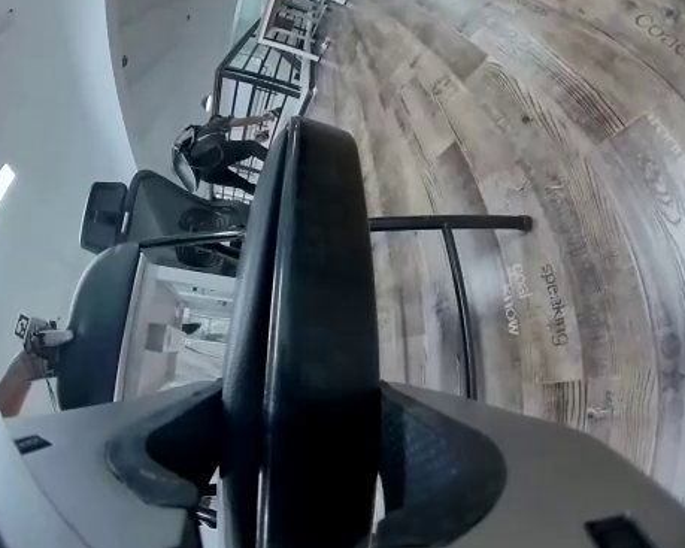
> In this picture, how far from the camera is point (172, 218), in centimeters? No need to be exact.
About 85 centimeters.
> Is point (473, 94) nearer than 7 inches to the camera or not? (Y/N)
N.
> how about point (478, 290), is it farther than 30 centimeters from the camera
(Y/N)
Y.
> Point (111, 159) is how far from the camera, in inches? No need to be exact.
About 77 inches.
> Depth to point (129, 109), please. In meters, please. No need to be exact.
About 1.54 meters.
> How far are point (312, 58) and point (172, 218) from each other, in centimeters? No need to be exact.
About 251 centimeters.
